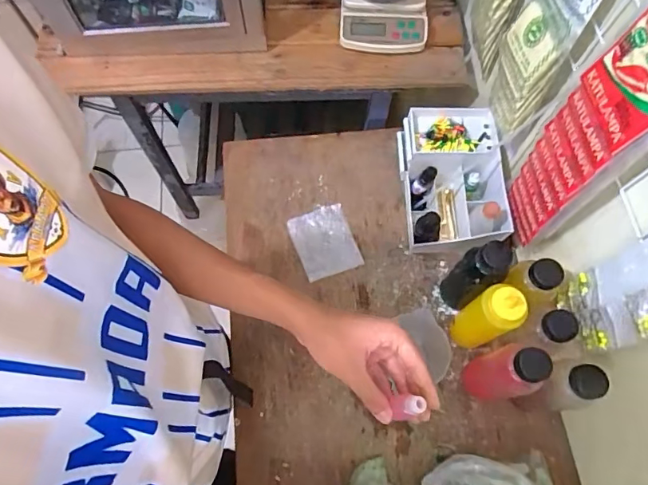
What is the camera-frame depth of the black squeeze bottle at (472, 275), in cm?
68.5
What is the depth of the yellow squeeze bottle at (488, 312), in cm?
65.5
